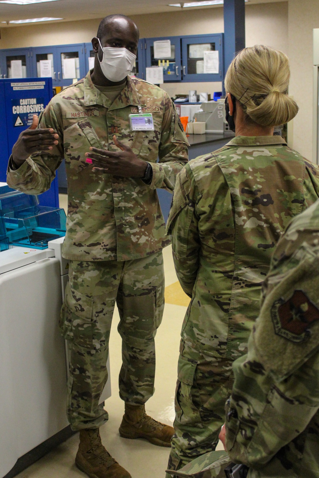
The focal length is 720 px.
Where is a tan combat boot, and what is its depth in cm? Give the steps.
Pixel: (144, 426)
Opposite edges: (123, 416), (170, 439)
Apparent size = √((170 - 123)² + (439 - 416)²) = 52 px
Actual size ≈ 25.5 cm
Distance = focal length · actual size / apparent size = 720 · 25.5 / 52 = 353.1 cm
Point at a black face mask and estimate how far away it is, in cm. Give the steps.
Pixel: (229, 116)
Opposite edges: (230, 95), (231, 130)
Apparent size = √((231 - 230)² + (130 - 95)²) = 35 px
Actual size ≈ 12.4 cm
Distance = focal length · actual size / apparent size = 720 · 12.4 / 35 = 255.1 cm
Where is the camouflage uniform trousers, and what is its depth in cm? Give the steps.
Pixel: (96, 332)
Opposite edges: (91, 426), (127, 260)
Apparent size = √((127 - 91)² + (426 - 260)²) = 170 px
Actual size ≈ 76.7 cm
Distance = focal length · actual size / apparent size = 720 · 76.7 / 170 = 324.8 cm
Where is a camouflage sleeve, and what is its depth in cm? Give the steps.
Pixel: (185, 230)
Opposite edges: (184, 168), (187, 295)
Apparent size = √((187 - 184)² + (295 - 168)²) = 127 px
Actual size ≈ 44.3 cm
Distance = focal length · actual size / apparent size = 720 · 44.3 / 127 = 251.1 cm
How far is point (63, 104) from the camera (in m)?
3.132
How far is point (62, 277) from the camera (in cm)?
335.1
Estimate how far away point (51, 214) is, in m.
3.551
